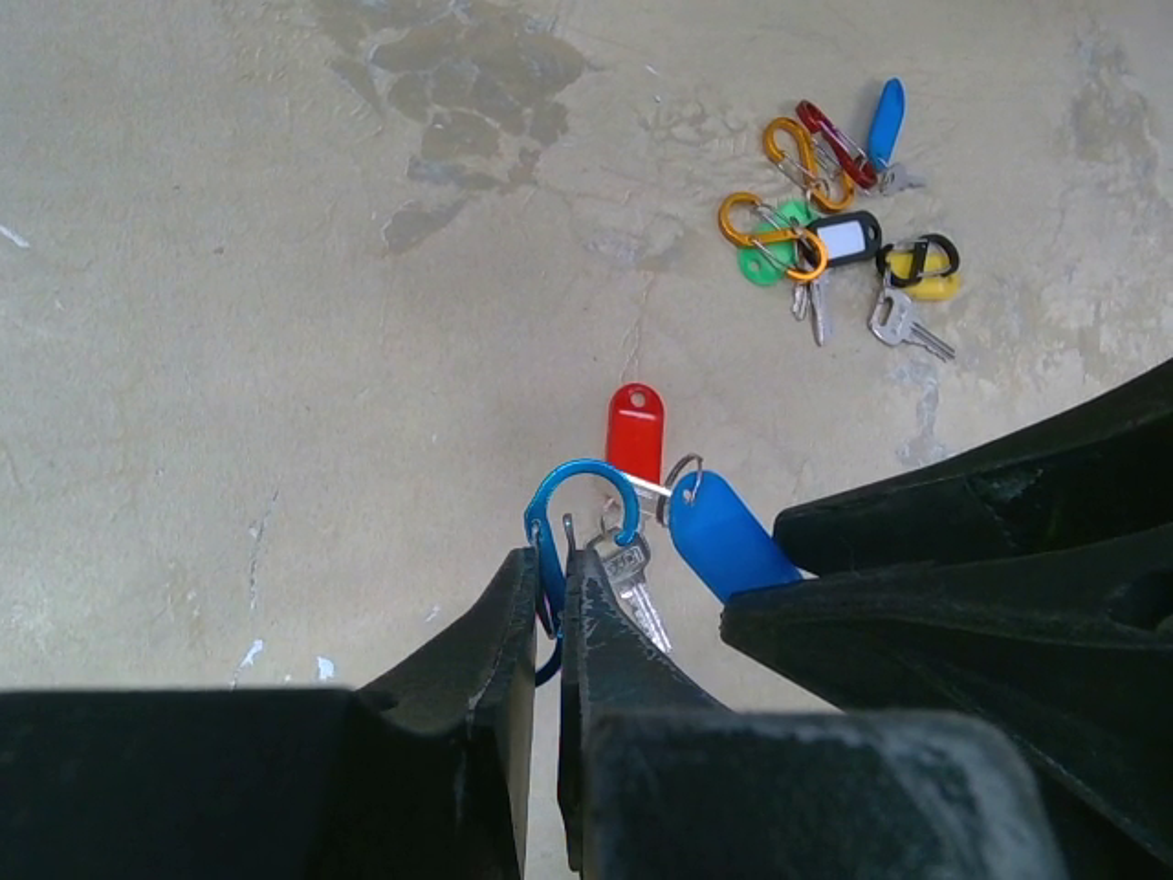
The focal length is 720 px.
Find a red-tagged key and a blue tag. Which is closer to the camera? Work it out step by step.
Red-tagged key: pixel (636, 407), depth: about 27.3 cm
Blue tag: pixel (715, 530), depth: about 14.9 cm
Depths: 14.9 < 27.3
Answer: blue tag
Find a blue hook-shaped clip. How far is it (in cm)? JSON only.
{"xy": [539, 536], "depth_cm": 14.6}
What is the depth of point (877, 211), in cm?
33.6
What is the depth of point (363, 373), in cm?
23.9
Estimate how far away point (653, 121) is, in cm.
29.4
